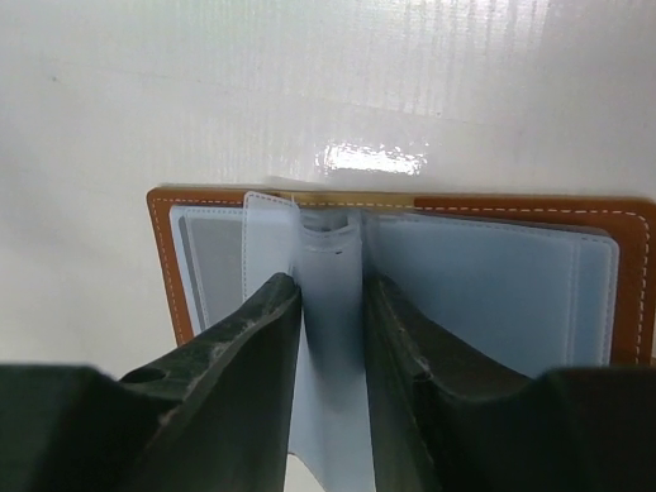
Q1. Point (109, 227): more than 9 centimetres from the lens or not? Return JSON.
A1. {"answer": true}

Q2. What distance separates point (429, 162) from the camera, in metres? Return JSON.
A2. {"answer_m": 0.129}

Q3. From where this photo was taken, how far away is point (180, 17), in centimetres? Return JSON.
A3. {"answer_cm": 14.8}

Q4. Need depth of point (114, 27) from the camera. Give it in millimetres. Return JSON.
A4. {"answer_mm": 162}

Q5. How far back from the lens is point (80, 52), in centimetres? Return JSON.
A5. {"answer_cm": 17.3}

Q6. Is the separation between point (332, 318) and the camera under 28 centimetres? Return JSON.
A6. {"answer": true}

